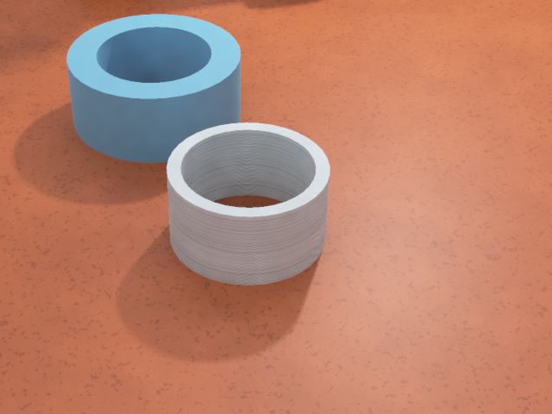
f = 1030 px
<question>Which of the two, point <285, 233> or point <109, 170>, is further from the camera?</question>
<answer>point <109, 170></answer>
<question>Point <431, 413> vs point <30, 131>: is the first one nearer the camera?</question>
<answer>Yes</answer>
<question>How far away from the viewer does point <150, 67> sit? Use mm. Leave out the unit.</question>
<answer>727</answer>
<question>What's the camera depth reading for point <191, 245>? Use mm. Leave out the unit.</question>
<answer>568</answer>
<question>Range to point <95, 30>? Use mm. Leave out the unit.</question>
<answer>702</answer>
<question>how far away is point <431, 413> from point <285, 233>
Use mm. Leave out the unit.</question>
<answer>124</answer>
